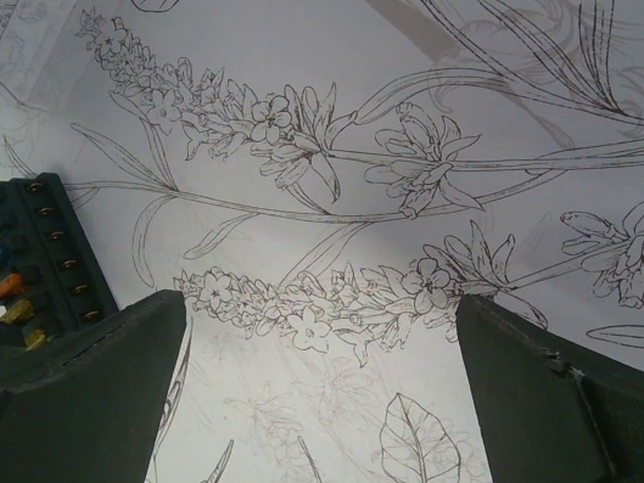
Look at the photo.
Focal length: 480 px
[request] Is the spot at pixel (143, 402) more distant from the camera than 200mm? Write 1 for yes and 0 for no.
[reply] 0
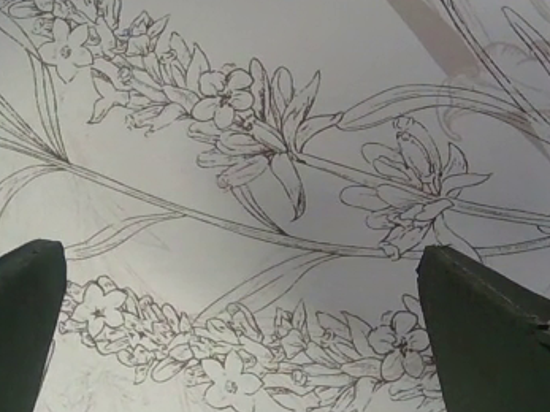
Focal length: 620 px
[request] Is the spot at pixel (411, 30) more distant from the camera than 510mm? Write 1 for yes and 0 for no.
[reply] 0
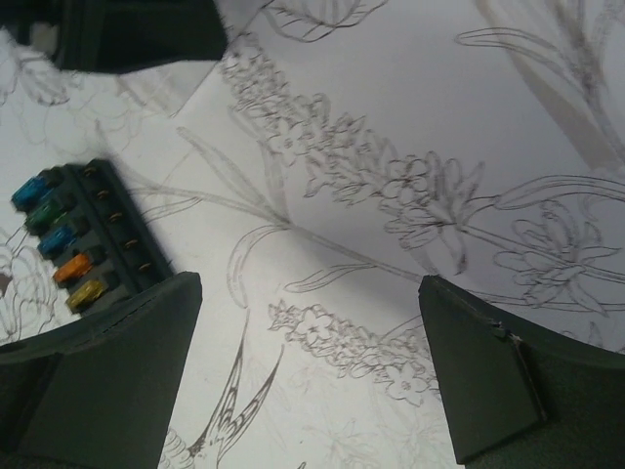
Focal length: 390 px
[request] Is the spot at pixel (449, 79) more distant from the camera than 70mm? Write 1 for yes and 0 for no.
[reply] 1
